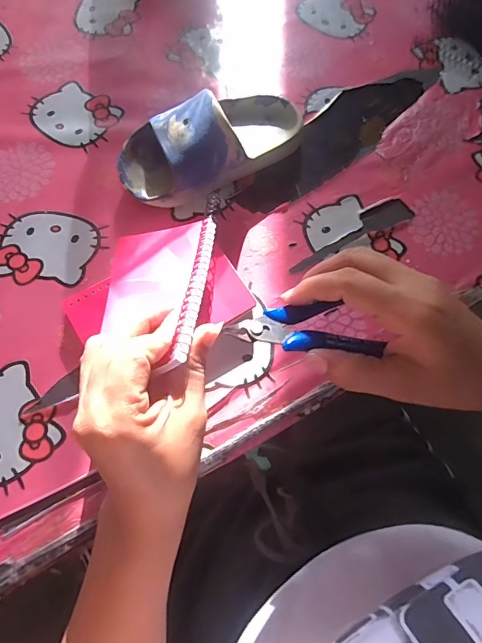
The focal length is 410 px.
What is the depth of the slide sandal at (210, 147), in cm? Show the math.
Edge pixels: (120, 182), (291, 102)
Actual size ~ 16.7 cm
Size in the image = sqrt((291 - 120)**2 + (182 - 102)**2) = 189 px
Distance = focal length * actual size / size in the image = 410 * 16.7 / 189 = 36.2 cm
